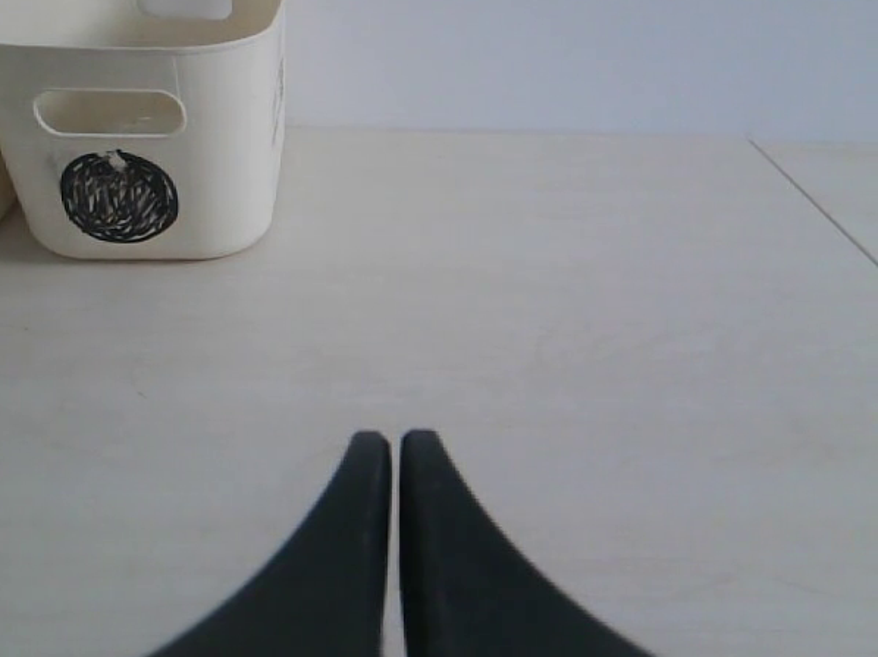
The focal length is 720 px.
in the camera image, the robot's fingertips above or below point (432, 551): Above.
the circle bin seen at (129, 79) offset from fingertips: 5.7 in to the left, then 1.6 in up, then 12.1 in forward.
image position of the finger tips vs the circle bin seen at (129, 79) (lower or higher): Lower.
